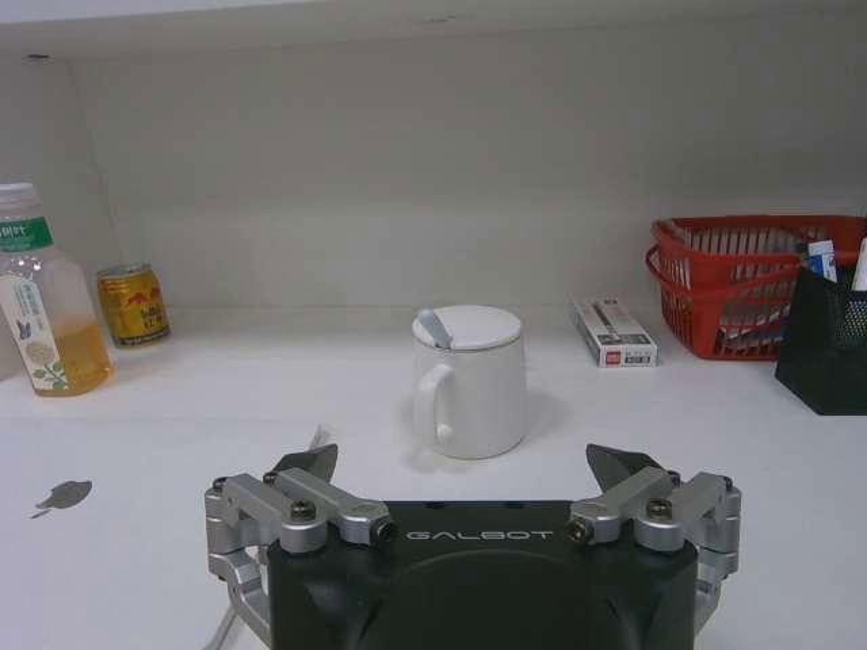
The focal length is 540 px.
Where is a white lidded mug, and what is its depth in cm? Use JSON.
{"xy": [466, 381], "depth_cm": 38.5}
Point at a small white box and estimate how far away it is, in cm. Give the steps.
Location: (615, 333)
Edges: (582, 334), (646, 331)
Apparent size = √((646 − 582)² + (334 − 331)²) = 64 px
Physical size ≈ 6.5 cm
Distance = focal length × physical size ÷ apparent size = 540 × 6.5 ÷ 64 = 54.8 cm
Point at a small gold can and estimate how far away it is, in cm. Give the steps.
Location: (134, 302)
Edges: (123, 267), (142, 345)
Apparent size = √((142 − 123)² + (345 − 267)²) = 80 px
Physical size ≈ 9.3 cm
Distance = focal length × physical size ÷ apparent size = 540 × 9.3 ÷ 80 = 62.8 cm
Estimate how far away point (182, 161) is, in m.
0.69
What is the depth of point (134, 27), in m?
0.46
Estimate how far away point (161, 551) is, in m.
0.32
